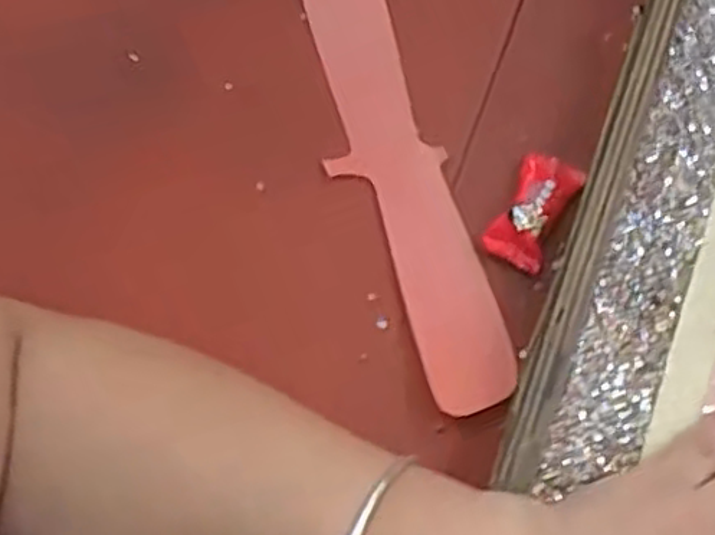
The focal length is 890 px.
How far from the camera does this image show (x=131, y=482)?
309 millimetres

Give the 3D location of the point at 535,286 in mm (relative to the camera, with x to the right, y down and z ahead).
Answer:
(76, 8, 370)

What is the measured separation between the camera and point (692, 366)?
33.8 cm

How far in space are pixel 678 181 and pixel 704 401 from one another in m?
0.09

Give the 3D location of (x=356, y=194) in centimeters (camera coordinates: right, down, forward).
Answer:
(0.1, -3.2, 40.0)

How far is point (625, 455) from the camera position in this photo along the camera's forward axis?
33.6 centimetres

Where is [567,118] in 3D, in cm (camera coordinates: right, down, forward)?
(9.3, -6.6, 38.4)

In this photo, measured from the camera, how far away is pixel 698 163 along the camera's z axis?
34.5 cm

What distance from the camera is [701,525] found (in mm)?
298

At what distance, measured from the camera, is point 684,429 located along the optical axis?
1.093 ft

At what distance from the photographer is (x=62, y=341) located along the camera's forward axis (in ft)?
1.09

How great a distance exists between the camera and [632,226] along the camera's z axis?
34.5 centimetres

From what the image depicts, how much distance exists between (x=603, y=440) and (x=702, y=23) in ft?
0.58

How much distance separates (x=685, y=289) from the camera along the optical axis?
34.1 centimetres
